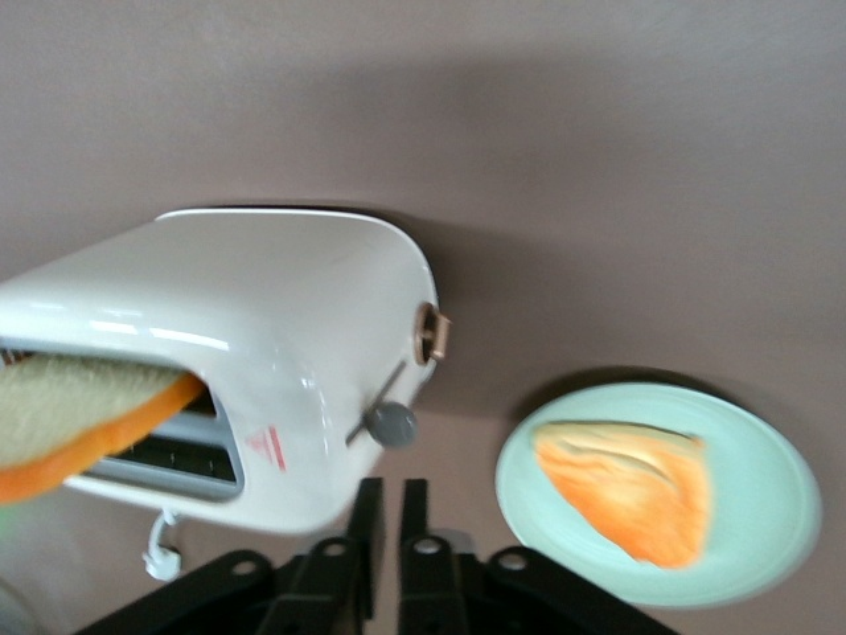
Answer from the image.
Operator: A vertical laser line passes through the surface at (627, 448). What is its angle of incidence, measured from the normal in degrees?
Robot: 62
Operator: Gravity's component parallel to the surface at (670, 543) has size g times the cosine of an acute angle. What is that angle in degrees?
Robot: 58
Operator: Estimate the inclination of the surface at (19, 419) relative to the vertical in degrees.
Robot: 2
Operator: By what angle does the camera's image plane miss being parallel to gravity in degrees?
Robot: 59
